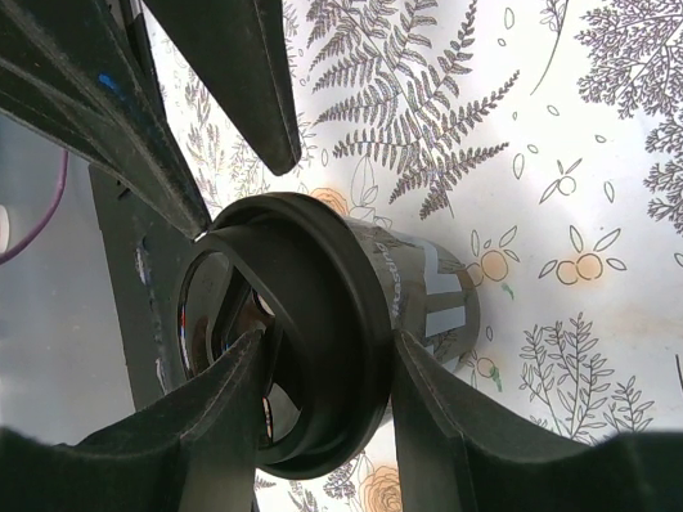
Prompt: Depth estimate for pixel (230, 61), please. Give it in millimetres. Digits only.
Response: 140

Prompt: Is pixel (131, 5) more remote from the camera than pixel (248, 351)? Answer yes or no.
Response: Yes.

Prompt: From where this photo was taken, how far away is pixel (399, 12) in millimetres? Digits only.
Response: 242

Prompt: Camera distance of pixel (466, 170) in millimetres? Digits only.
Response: 219

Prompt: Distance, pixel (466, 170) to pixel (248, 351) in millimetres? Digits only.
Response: 137

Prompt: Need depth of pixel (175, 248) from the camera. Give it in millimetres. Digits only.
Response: 370

